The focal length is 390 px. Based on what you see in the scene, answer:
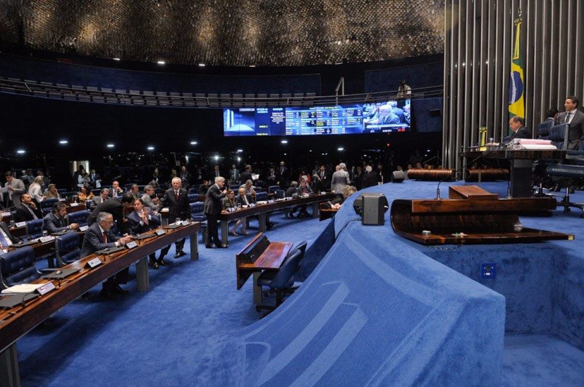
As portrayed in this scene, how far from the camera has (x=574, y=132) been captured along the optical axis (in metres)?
5.05

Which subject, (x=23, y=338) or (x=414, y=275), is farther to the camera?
(x=23, y=338)

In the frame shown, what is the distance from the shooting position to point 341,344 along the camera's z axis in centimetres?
204

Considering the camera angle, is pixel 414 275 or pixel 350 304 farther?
pixel 350 304

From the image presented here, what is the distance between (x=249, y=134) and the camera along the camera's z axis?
1516 centimetres

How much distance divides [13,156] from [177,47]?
7.48m

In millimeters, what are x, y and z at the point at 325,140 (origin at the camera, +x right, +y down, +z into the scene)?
(1342, -2116, 15852)

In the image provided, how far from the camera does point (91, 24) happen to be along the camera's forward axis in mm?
15023

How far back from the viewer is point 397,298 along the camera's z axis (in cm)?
184

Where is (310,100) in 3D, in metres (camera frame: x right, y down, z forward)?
(0.81, -4.02, 17.03)

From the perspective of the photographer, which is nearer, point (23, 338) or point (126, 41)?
point (23, 338)

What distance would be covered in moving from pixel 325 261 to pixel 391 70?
1510 centimetres

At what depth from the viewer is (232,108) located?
15.1 meters

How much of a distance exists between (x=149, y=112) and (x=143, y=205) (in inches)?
318

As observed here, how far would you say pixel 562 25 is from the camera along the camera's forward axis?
26.5ft

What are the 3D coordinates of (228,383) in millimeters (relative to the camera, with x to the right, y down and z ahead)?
(-486, 1451, 3010)

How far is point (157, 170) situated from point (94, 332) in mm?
12065

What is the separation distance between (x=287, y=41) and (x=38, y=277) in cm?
1464

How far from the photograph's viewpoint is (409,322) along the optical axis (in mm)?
1650

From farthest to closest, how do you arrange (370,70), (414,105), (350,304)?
(370,70)
(414,105)
(350,304)

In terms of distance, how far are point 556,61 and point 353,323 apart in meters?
8.92

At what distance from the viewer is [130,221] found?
6594 millimetres

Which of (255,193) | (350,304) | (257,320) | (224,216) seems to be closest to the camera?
(350,304)
